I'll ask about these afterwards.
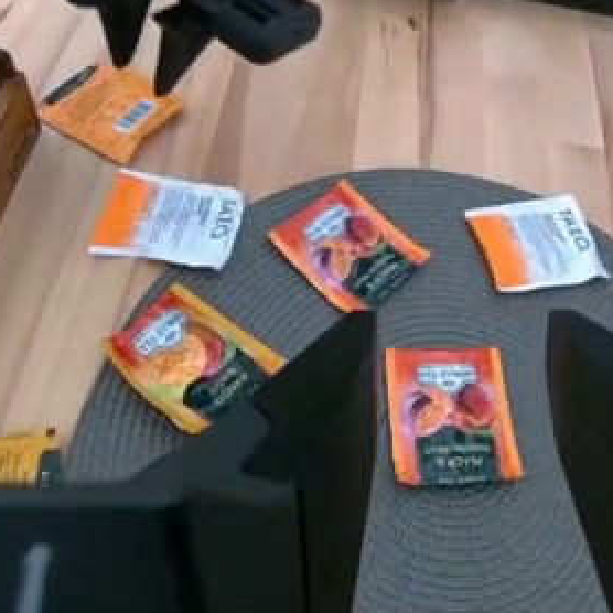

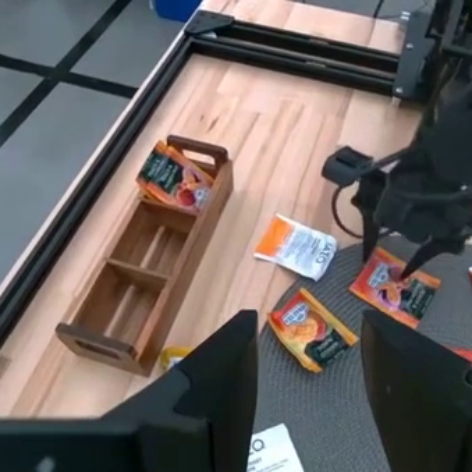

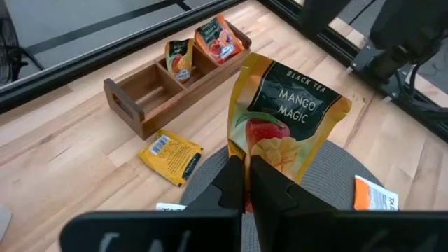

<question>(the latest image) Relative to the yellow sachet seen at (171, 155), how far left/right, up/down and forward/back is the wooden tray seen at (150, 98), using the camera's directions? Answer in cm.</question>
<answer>4.3 centimeters left, 8.4 centimeters up, 3.6 centimeters forward</answer>
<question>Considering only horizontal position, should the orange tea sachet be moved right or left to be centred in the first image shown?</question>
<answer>left</answer>
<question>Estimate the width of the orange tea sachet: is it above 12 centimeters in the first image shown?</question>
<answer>no</answer>
